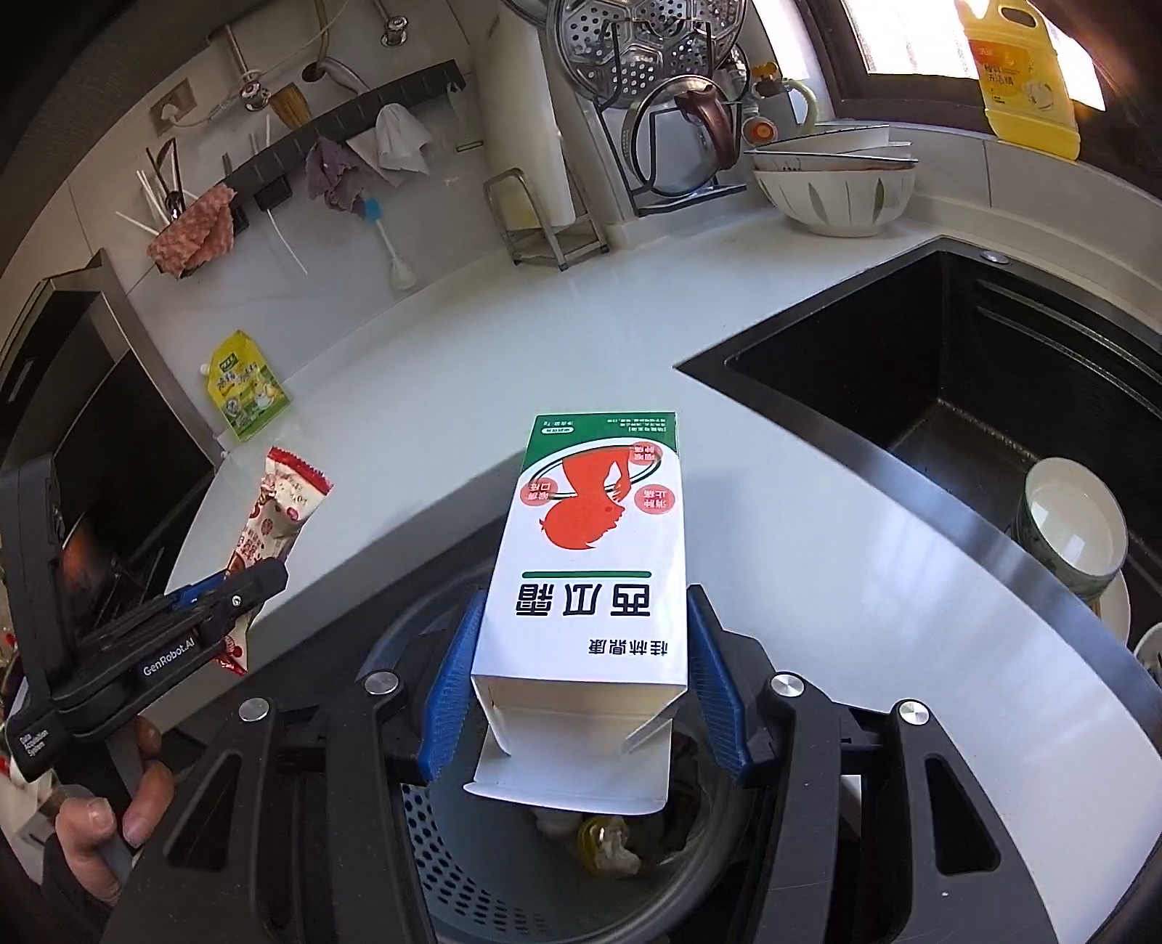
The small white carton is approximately 4.9 cm in width.
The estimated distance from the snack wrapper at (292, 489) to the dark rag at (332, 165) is 60.1 cm.
